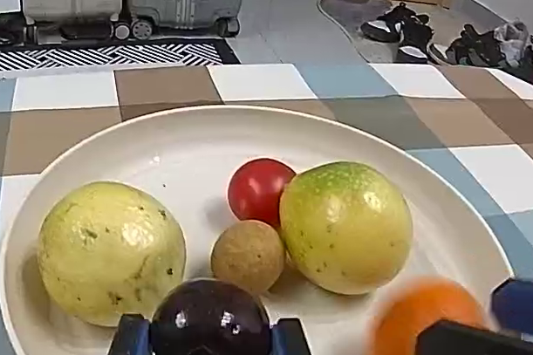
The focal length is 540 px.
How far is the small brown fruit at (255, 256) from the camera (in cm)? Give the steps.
Real span ≈ 3.1 cm
Edges: (217, 240), (283, 268)
Span in pixels = √((283 − 217)² + (268 − 240)²) = 72 px
Distance from the camera = focal length × real span / span in pixels = 540 × 3.1 / 72 = 23.2 cm
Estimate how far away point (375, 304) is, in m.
0.245
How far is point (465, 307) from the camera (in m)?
0.180
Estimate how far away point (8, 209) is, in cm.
28.2
